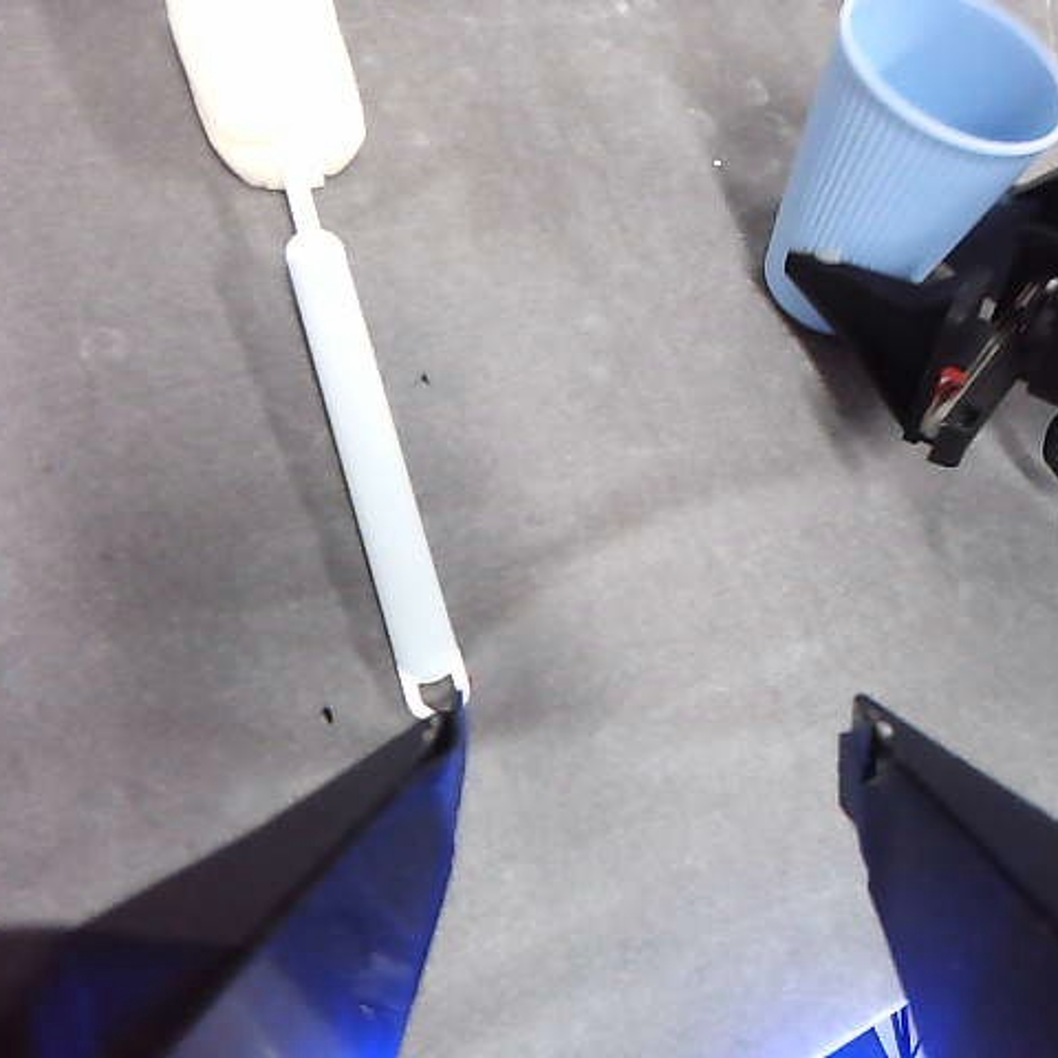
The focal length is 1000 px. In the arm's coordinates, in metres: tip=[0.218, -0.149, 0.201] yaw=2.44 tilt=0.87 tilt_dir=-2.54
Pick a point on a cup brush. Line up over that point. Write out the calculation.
Cup brush: pixel (358, 422)
Spot straight below the gripper: (457, 929)
Offset right in the image ≈ -0.048 m
Offset up in the image ≈ 0.145 m
Image right, in the arm's axes = (cos(yaw), sin(yaw)) = (cos(2.44), sin(2.44)) = (-0.764, 0.645)
Image up, in the arm's axes = (-sin(yaw), cos(yaw)) = (-0.645, -0.764)
Move = offset right · image right + offset up · image up = -0.048 · (-0.764, 0.645) + 0.145 · (-0.645, -0.764) = (-0.057, -0.142) m
New position = tip + move = (0.218, -0.149) + (-0.057, -0.142) = (0.161, -0.291) m
Length of the move = √((-0.057)² + (-0.142)²) = 0.153 m
Lined up before the move (within 0.02 m)? 0.153 ≥ 0.02, so no
